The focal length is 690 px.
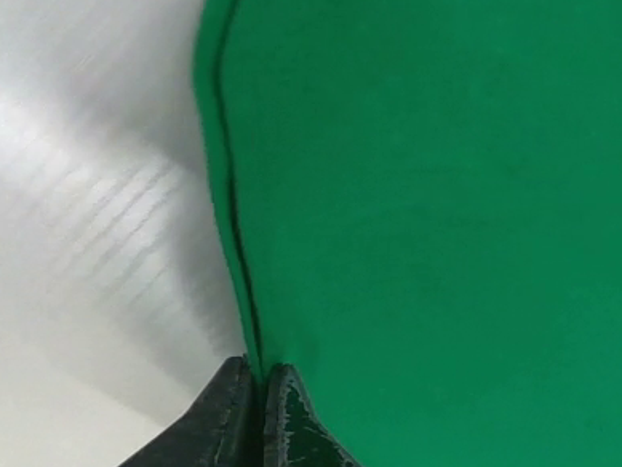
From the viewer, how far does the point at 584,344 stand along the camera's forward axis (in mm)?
242

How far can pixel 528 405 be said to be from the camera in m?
0.25

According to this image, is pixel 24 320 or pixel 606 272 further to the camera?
pixel 606 272

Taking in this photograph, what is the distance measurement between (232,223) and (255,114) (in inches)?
1.24

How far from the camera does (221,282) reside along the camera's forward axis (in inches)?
7.69

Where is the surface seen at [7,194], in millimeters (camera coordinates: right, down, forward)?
(-75, -10, 168)

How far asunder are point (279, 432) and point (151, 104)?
94mm

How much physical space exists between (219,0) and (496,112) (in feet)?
0.26

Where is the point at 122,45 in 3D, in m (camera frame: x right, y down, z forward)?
(-0.043, -0.043, 0.156)

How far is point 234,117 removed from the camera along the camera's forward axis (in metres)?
0.17

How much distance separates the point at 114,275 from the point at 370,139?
0.256ft

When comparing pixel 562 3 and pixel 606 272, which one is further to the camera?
pixel 606 272

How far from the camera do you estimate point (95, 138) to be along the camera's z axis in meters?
0.17

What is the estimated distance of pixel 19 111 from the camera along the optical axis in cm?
15.8

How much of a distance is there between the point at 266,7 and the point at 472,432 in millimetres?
171

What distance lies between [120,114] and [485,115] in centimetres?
9.4

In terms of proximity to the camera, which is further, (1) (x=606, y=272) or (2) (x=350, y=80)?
(1) (x=606, y=272)

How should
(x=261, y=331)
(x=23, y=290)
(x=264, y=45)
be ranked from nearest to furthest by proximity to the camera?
(x=264, y=45) < (x=23, y=290) < (x=261, y=331)

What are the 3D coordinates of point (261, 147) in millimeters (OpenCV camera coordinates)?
(-13, -22, 175)

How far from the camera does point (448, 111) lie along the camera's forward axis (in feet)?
0.59

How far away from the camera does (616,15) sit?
7.02 inches

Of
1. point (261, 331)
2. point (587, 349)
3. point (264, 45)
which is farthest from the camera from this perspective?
point (587, 349)

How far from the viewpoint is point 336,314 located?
20.9cm
